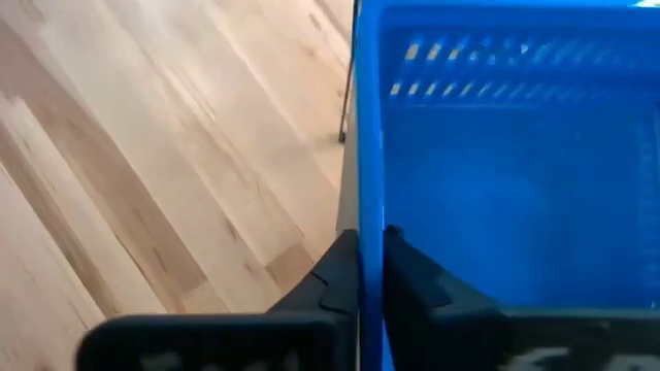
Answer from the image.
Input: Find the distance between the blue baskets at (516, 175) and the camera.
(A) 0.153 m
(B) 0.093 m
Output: (A) 0.153 m
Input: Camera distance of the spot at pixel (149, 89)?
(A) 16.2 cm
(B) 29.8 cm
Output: (B) 29.8 cm
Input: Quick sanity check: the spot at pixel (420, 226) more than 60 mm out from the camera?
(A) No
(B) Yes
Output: (B) Yes
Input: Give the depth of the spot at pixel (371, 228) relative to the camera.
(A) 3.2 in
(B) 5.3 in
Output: (A) 3.2 in
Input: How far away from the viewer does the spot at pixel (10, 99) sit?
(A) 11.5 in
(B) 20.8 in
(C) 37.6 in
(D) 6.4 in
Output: (A) 11.5 in
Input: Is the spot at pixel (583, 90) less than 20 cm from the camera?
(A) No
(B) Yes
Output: (B) Yes
